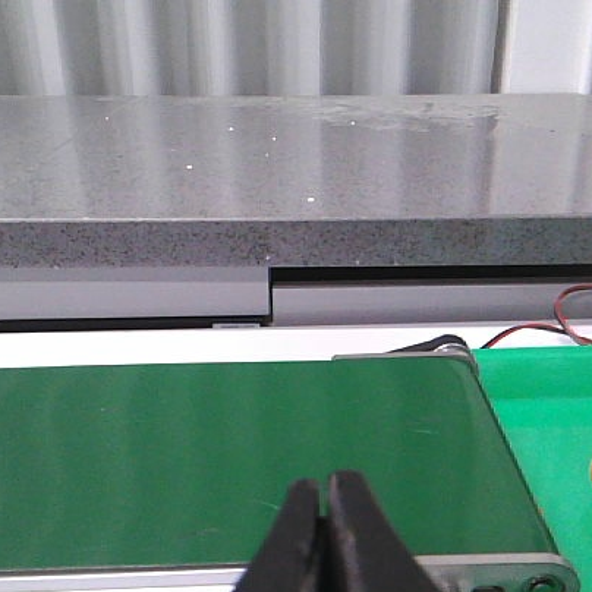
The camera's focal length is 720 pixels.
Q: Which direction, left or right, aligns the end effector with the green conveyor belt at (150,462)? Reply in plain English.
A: Hmm, left.
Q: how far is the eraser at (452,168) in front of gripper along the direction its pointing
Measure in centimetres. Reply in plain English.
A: The camera can't see the eraser from here.
